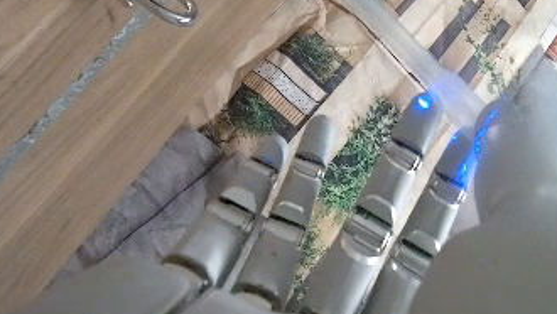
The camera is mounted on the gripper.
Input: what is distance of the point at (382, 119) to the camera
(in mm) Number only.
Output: 714
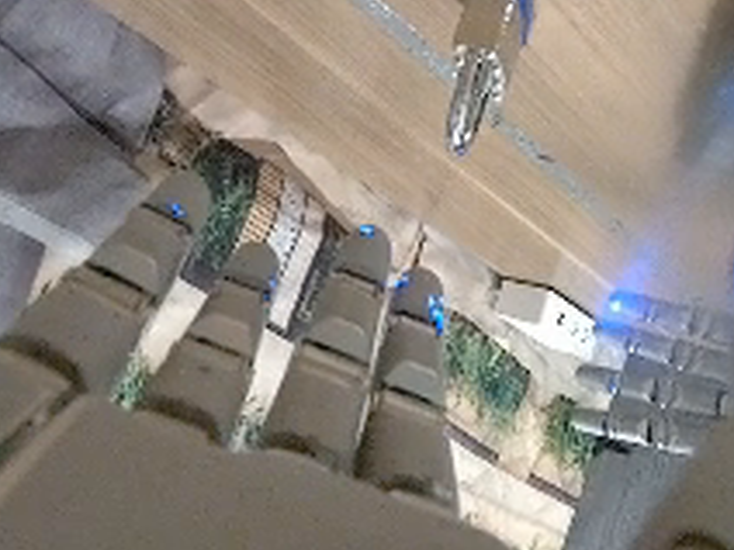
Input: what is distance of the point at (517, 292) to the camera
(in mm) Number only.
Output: 969
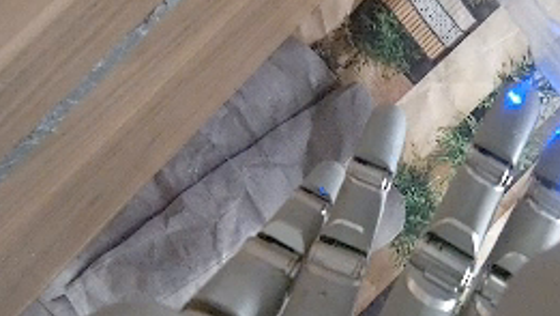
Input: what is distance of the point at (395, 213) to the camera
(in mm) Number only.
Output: 613
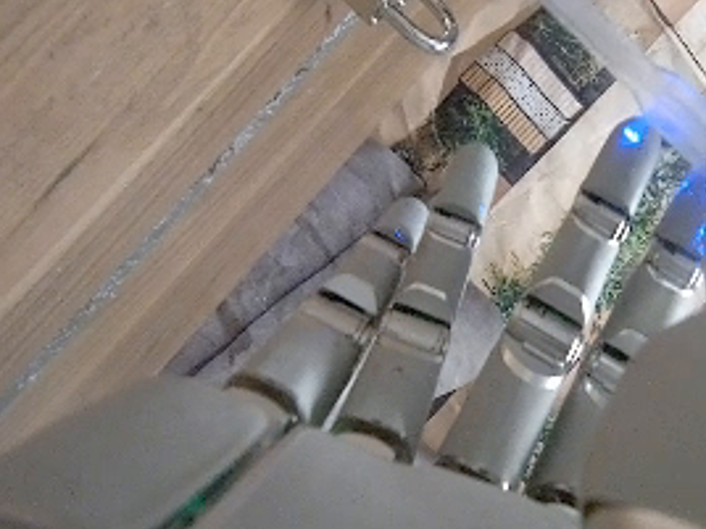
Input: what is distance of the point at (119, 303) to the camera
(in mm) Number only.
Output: 452
